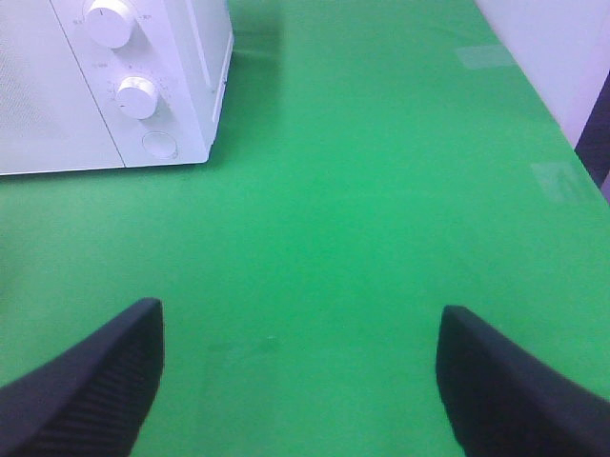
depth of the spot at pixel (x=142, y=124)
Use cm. 47.9 centimetres
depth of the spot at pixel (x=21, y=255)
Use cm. 46.6 centimetres
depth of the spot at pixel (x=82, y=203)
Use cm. 51.0 centimetres
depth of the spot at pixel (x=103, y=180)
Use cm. 53.2 centimetres
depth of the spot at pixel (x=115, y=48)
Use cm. 42.2 centimetres
